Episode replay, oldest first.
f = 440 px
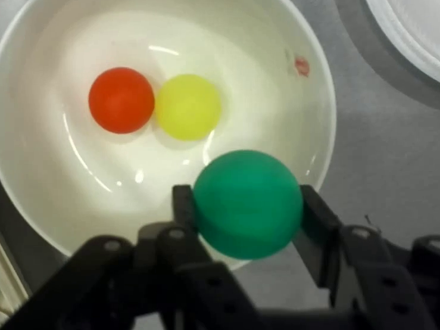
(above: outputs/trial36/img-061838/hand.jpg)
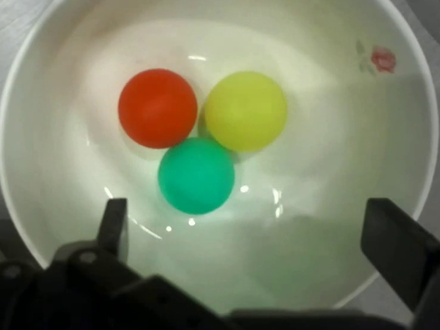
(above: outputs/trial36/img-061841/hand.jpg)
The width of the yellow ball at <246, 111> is 41 millimeters.
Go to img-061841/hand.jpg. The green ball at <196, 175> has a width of 39 millimeters.
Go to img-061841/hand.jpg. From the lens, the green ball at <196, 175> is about 216 millimeters away.
